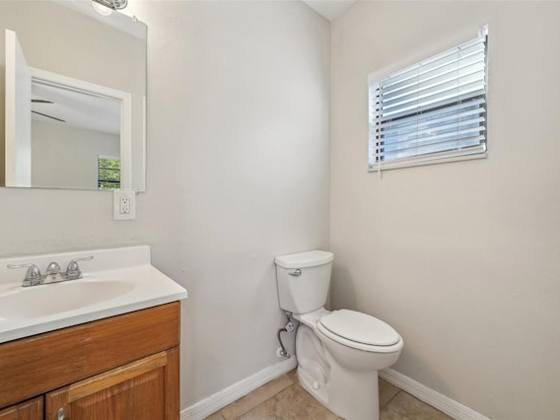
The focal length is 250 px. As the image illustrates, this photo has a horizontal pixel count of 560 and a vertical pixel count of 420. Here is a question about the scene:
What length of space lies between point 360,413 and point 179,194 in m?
1.43

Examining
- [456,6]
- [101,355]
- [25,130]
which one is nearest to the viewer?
[101,355]

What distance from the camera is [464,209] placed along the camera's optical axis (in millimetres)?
1287

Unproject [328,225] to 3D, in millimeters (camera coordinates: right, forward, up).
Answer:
(385, 1976, -119)

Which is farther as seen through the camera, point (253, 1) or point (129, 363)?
point (253, 1)

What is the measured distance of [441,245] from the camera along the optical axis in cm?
138

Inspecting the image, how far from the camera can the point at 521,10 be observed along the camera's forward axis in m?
1.11

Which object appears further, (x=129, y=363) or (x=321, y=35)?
(x=321, y=35)

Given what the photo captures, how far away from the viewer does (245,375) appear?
1.51 metres

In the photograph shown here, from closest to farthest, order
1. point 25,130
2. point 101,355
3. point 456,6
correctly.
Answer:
point 101,355
point 25,130
point 456,6

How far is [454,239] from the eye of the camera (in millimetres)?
1329

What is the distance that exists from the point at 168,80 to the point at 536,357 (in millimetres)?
2101

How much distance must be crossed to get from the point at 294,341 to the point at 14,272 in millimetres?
1481

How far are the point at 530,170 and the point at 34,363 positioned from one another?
1.83 m

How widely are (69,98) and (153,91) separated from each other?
1.03ft

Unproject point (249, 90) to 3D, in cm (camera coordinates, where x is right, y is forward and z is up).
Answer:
(-17, 152, 71)

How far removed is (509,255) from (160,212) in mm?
1650

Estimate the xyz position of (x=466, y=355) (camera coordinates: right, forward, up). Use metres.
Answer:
(0.97, 1.28, -0.75)

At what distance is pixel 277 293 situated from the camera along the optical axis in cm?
164

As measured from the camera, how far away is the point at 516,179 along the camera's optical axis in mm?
1129

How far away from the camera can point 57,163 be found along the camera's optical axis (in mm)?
1024

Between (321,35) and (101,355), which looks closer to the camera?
(101,355)

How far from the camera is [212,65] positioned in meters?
1.37
